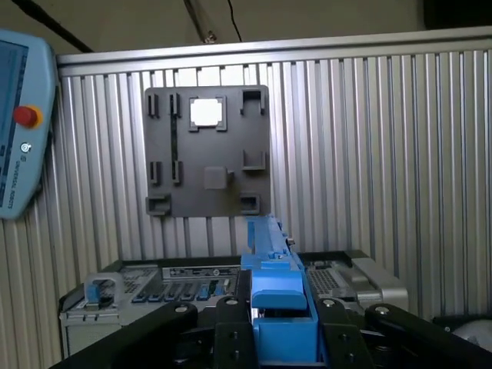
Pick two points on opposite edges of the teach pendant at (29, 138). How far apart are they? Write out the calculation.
Physical size ≈ 26.5 cm
Endpoints: (29, 34), (29, 203)
Apparent size = 203 - 34 = 169 px
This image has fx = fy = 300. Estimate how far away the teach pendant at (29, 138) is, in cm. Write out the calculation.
Depth = focal length · physical size / apparent size = 300 · 26.5 / 169 = 47.0 cm
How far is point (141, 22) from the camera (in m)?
1.297
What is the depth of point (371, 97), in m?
0.503
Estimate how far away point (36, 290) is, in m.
0.530
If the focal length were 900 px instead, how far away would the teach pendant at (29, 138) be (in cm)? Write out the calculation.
Depth = focal length · physical size / apparent size = 900 · 26.5 / 169 = 141.1 cm
